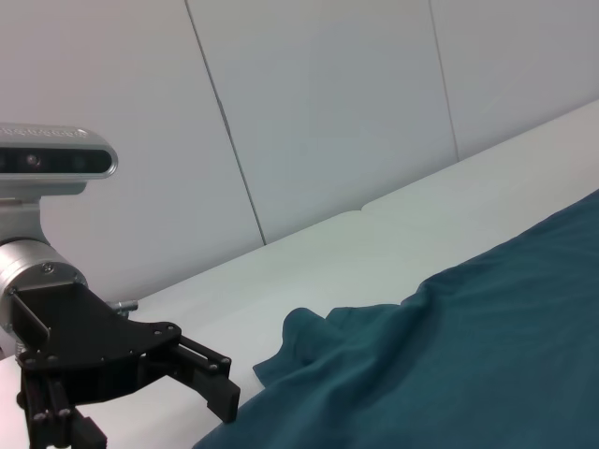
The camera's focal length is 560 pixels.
Q1. Depth to the shirt @ column 468, row 355, please. Use a full sentence.
A1. The shirt @ column 468, row 355 is at a depth of 46.2 cm.

Q2. Which is further off, pixel column 125, row 163 or pixel column 492, row 248? Use a full sentence.
A2. Of the pair pixel column 125, row 163 and pixel column 492, row 248, the one farther out is pixel column 125, row 163.

Q3. the depth at pixel column 406, row 231? Use a full sentence.
A3. From the lens, pixel column 406, row 231 is about 75.9 cm away.

Q4. depth from camera for pixel column 559, row 166
Use a full sentence.
A4. From where the picture was taken, pixel column 559, row 166 is about 81.5 cm away.

Q5. So how far away from us is pixel column 328, row 24 in this picture? Use a full sentence.
A5. The range from the camera to pixel column 328, row 24 is 84.3 cm.

Q6. What's the depth to pixel column 439, row 303? Use a full sentence.
A6. In camera coordinates, pixel column 439, row 303 has a depth of 54.8 cm.

